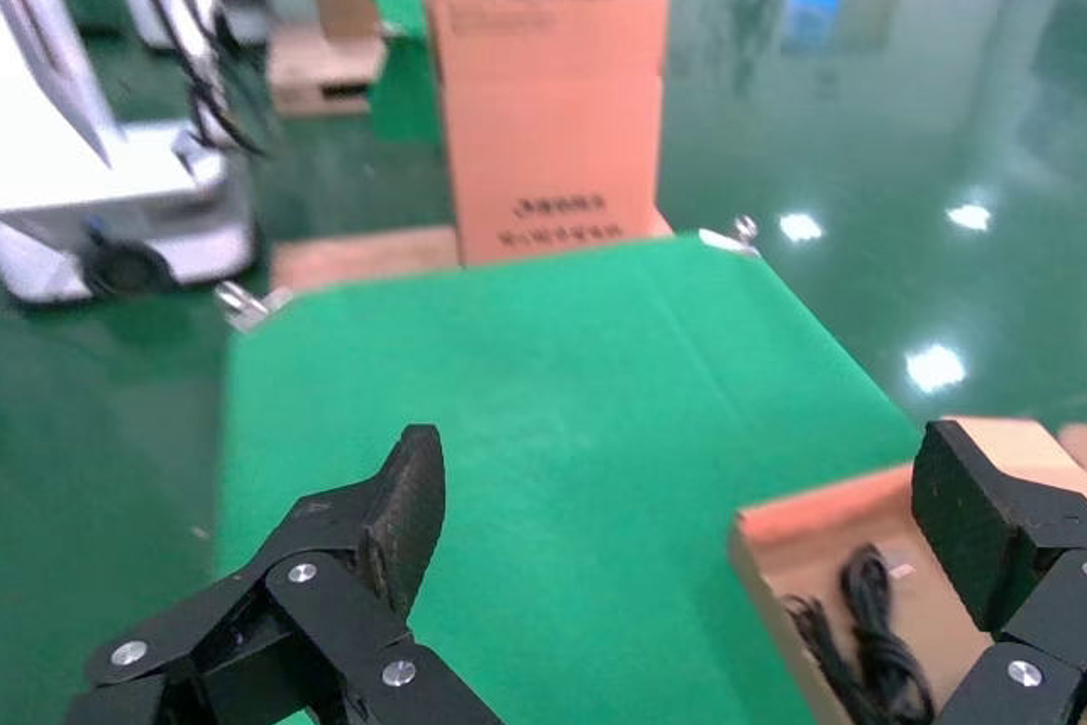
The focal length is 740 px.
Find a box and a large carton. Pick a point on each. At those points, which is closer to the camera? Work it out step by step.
Box: pixel (828, 503), depth ≈ 57.7 cm
Large carton: pixel (549, 122), depth ≈ 141.6 cm
Comparison: 57.7 < 141.6
Closer: box
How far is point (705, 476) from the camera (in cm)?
64.5
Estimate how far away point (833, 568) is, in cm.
57.2
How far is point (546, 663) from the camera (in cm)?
51.0
